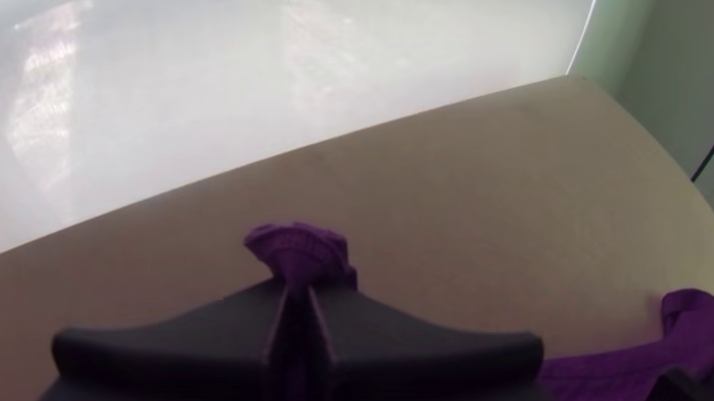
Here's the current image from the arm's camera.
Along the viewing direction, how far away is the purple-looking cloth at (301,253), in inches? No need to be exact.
4 in
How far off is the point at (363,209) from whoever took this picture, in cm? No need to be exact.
27 cm
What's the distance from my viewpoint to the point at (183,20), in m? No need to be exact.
0.27 m
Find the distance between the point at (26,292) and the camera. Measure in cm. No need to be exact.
16 cm
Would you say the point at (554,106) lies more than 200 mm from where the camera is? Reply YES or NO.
YES
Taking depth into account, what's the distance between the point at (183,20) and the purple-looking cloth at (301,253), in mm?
285 mm
